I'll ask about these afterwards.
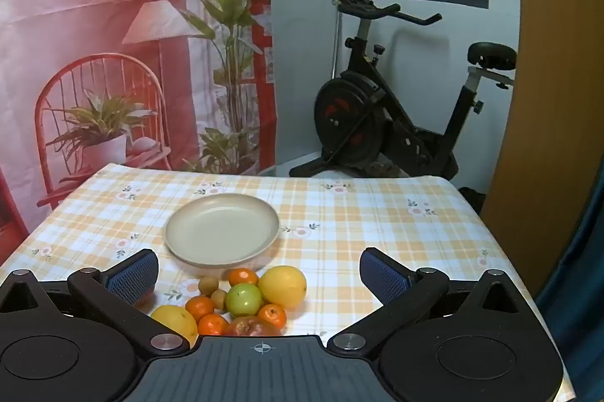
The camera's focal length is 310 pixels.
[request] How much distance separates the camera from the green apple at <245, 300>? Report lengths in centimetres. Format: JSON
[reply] {"estimate_cm": 36.6}
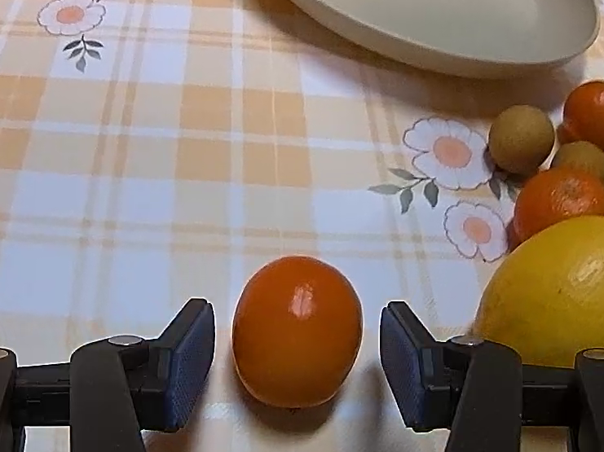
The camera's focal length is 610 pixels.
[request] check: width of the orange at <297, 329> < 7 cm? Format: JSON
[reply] {"estimate": true}
